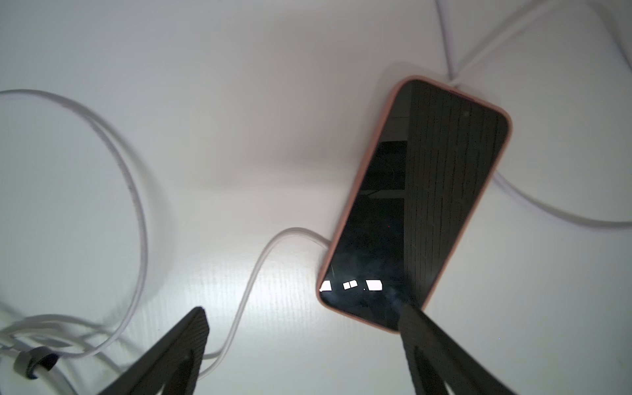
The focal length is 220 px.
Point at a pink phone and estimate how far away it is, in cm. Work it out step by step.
Location: (439, 139)
Edges: (354, 182), (464, 229)
Apparent size = √((464 − 354)² + (229 − 182)²) = 120 px
Real size ≈ 8.1 cm
Distance from the camera = focal length × real size ÷ apparent size = 220 × 8.1 ÷ 120 = 14.8 cm
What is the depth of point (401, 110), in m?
0.137
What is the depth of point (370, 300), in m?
0.158
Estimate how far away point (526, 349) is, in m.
0.170
